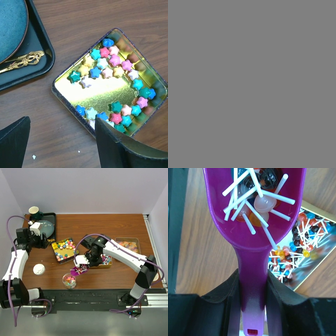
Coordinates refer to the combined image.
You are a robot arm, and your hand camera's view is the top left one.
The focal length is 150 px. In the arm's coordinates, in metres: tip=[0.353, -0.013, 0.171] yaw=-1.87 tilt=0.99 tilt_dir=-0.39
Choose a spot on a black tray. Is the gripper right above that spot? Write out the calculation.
Black tray: pixel (41, 59)
Where the gripper would land: (54, 118)
Gap right in the picture ≈ -0.029 m
Gap up in the picture ≈ 0.119 m
Picture right, in the arm's axes = (cos(yaw), sin(yaw)) = (cos(-1.87), sin(-1.87)) = (-0.295, -0.956)
Picture up, in the arm's axes = (-sin(yaw), cos(yaw)) = (0.956, -0.295)
Move = gap right × picture right + gap up × picture up = -0.029 × (-0.295, -0.956) + 0.119 × (0.956, -0.295) = (0.122, -0.007) m
Target = tip + move = (0.353, -0.013) + (0.122, -0.007) = (0.475, -0.020) m
Distance to move = √(0.122² + (-0.007)²) = 0.122 m
Lined up (within 0.02 m)? 0.122 ≥ 0.02, so no
